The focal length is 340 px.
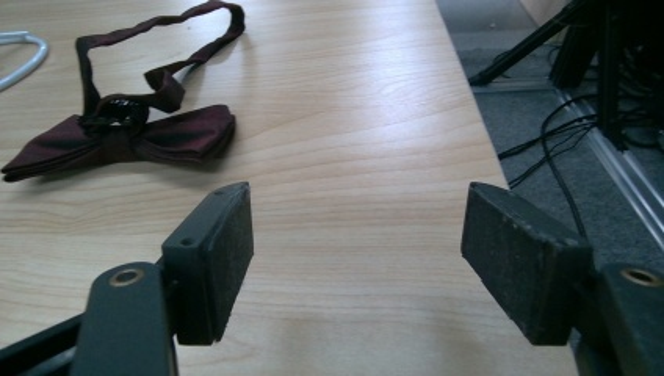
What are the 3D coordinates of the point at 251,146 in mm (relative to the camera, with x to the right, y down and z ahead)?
(-45, -23, 191)

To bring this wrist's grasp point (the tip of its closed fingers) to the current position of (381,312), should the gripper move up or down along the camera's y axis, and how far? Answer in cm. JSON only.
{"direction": "down", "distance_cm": 3.9}

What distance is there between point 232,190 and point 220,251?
0.025m

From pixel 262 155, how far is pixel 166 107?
0.062m

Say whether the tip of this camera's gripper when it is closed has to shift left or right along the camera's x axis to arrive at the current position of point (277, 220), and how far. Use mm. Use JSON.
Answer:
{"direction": "left", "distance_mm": 33}

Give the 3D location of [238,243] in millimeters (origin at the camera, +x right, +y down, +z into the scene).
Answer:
(-24, 15, 90)

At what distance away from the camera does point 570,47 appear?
47.00 inches

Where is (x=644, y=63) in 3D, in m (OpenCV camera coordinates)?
(1.010, -0.401, 1.093)

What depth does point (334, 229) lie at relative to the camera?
0.488 ft

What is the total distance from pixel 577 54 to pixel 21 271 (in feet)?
5.056

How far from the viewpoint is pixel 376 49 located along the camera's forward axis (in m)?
0.248

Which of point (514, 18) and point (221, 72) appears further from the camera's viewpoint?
point (514, 18)

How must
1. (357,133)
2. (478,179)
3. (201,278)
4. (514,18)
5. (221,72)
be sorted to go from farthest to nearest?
(514,18)
(221,72)
(357,133)
(478,179)
(201,278)

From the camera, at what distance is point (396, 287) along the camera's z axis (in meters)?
0.129

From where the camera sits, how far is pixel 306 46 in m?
0.263

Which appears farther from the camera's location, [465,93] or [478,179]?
[465,93]

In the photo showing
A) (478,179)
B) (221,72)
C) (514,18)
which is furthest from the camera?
(514,18)

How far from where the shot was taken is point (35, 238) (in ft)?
0.534

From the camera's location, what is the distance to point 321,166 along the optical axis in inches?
6.87

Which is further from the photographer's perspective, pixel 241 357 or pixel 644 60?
pixel 644 60

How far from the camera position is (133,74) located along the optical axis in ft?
0.870

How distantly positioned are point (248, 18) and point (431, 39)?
0.173 m

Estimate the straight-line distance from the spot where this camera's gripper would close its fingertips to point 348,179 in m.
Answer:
0.056

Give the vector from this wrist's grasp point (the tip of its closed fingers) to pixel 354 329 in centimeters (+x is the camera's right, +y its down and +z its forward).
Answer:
(-0.1, 4.4, 0.8)

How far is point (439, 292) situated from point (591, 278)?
64mm

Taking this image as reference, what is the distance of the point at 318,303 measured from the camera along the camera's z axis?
0.419 ft

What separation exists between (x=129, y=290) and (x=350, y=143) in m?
0.139
